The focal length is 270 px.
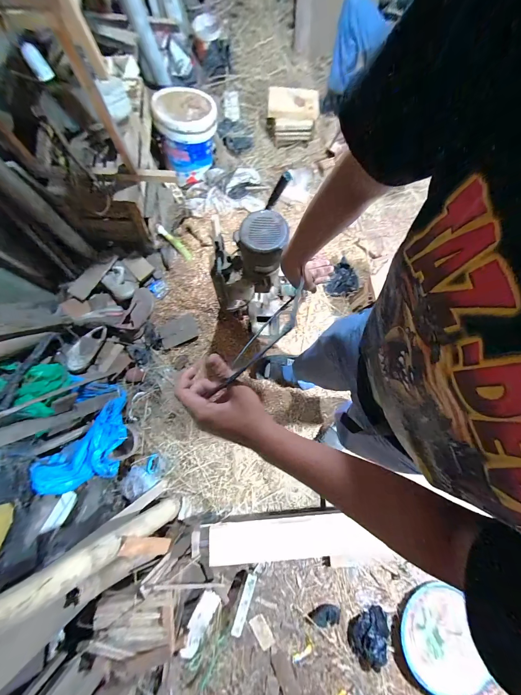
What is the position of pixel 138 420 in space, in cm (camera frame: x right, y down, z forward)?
(-55.2, 33.3, 122.2)

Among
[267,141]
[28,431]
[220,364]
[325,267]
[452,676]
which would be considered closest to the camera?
[220,364]

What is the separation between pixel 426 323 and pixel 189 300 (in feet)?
4.064

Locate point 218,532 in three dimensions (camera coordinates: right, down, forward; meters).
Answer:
(-0.159, 0.702, 1.021)

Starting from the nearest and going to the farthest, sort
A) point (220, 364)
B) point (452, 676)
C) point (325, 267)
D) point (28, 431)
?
1. point (220, 364)
2. point (325, 267)
3. point (28, 431)
4. point (452, 676)

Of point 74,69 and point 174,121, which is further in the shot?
point 174,121

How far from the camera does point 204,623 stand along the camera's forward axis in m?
1.101

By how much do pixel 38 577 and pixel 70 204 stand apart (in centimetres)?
124.8

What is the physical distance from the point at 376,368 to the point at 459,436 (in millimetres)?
153

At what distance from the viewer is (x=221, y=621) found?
1.108 metres

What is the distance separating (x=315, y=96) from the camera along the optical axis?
4.941ft

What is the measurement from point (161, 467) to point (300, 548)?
0.648 m

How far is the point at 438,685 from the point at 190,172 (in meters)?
2.526

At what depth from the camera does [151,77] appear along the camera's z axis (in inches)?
51.33

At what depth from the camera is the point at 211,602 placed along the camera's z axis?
1.128 meters

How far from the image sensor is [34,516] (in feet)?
2.946

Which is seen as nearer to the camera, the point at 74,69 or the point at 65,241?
the point at 74,69

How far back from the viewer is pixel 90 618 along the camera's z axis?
3.211 feet

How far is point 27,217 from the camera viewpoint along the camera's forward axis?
103.6 cm

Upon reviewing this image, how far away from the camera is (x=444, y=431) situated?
8.81 inches

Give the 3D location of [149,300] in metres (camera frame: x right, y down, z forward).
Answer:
(-0.544, -0.230, 1.319)

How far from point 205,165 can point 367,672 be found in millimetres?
2435

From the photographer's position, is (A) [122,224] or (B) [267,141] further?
(B) [267,141]
